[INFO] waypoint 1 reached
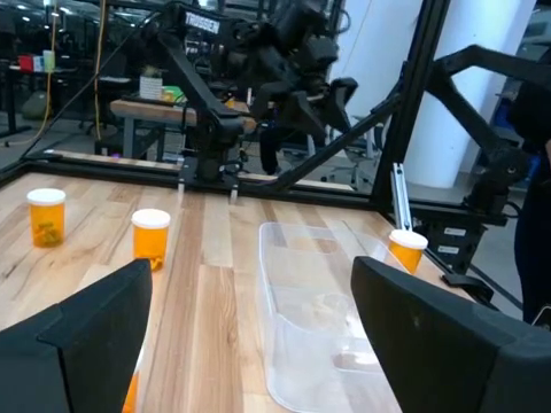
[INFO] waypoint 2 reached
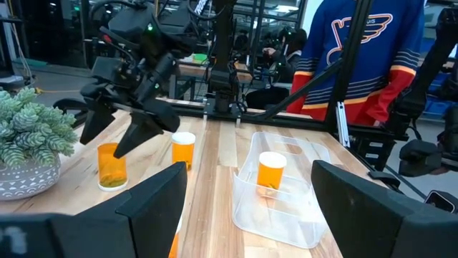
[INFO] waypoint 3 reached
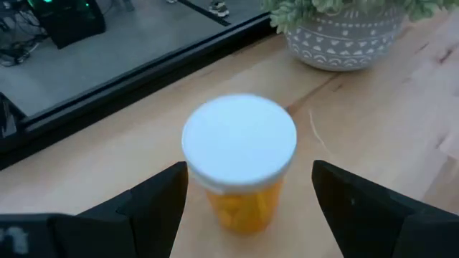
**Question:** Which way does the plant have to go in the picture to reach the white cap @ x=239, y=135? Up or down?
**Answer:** down

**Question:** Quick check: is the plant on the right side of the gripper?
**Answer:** yes

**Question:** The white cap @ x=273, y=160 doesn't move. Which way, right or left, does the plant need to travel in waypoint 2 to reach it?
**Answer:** right

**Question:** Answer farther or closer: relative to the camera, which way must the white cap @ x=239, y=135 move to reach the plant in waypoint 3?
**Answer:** farther

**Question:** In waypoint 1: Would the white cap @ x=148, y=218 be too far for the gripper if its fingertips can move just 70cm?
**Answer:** no

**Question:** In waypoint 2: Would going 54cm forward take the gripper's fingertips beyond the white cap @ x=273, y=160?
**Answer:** yes

